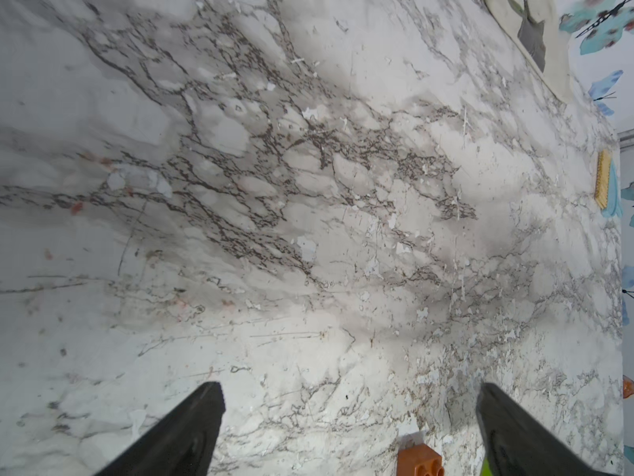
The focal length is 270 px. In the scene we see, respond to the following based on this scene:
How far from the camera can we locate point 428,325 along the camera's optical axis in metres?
0.23

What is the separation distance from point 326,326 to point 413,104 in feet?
0.65

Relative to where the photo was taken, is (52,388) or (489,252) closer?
(52,388)

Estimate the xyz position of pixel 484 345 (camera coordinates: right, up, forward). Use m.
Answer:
(0.180, -0.107, 0.266)

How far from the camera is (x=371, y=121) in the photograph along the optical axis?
0.708 feet

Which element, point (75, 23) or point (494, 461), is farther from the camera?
point (75, 23)

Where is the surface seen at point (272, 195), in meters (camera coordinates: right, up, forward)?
(-0.027, 0.025, 0.176)

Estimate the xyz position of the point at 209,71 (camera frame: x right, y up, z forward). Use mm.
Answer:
(-61, 90, 164)

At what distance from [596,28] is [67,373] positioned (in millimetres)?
728

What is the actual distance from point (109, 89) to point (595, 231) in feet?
2.24

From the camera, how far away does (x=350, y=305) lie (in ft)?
0.64

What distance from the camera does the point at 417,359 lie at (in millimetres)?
223

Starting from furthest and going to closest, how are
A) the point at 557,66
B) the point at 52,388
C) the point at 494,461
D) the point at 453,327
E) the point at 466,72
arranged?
the point at 557,66 → the point at 466,72 → the point at 453,327 → the point at 52,388 → the point at 494,461

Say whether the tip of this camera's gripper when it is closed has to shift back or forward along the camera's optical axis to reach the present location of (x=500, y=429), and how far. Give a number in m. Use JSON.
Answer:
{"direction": "back", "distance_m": 0.025}

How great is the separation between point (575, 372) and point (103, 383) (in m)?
0.57

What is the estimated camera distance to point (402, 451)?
0.21m

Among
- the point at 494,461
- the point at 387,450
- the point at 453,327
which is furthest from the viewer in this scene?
the point at 453,327

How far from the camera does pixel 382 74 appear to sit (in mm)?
224

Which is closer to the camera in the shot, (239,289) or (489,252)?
(239,289)

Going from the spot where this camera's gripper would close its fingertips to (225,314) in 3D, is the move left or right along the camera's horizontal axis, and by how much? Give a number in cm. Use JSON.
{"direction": "left", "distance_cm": 6.2}

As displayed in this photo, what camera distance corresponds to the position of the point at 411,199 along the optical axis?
9.09 inches

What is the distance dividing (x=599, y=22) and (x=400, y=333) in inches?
22.65

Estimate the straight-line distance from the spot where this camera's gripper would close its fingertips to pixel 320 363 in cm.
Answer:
9.4

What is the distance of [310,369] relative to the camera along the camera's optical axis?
179 millimetres

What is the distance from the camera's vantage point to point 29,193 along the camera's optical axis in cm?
12.9

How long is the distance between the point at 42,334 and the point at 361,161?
0.647 ft

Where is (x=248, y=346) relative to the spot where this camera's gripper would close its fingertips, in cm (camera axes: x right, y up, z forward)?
(-5.0, -0.8, 6.9)
